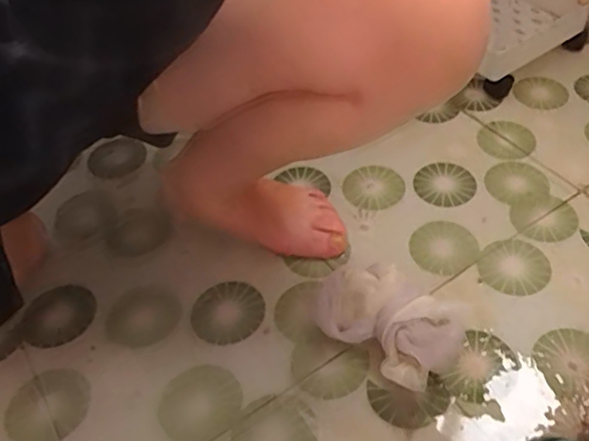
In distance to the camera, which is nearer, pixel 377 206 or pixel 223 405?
pixel 223 405

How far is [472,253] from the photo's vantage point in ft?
2.044

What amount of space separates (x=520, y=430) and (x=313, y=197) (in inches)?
12.77

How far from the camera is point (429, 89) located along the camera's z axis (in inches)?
14.67

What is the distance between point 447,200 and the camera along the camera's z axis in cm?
67.7

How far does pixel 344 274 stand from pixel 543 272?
213 millimetres

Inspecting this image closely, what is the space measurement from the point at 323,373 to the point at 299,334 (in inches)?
1.90

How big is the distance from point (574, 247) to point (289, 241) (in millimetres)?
311

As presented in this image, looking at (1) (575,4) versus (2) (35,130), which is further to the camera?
(1) (575,4)

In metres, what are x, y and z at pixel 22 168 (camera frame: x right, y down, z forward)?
(-0.119, -0.023, 0.265)

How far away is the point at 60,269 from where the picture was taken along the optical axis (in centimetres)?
65.8

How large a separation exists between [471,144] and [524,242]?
0.553ft

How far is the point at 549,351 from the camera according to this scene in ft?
1.752

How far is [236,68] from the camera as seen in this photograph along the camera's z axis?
1.413 feet

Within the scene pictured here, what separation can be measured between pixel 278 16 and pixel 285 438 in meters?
0.349

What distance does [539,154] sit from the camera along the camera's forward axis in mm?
715

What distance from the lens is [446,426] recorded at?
1.648 ft

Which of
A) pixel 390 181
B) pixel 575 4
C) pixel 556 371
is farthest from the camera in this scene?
pixel 575 4

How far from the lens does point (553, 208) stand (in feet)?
2.134

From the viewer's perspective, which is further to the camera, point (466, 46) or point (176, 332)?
point (176, 332)

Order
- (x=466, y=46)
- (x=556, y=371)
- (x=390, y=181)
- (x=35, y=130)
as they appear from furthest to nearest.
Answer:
(x=390, y=181) > (x=556, y=371) > (x=466, y=46) > (x=35, y=130)

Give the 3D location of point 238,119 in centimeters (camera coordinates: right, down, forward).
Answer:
(-4.2, -7.6, 44.2)

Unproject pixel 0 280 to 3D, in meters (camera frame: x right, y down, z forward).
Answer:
(-0.247, 0.050, 0.511)
